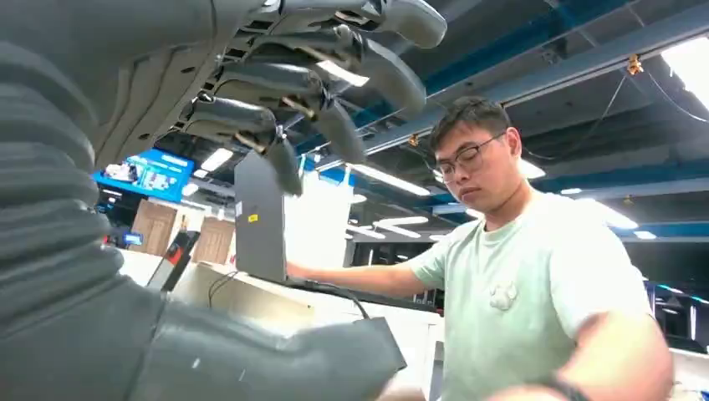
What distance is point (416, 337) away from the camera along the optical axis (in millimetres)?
519

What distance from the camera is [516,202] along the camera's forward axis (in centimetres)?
67.1
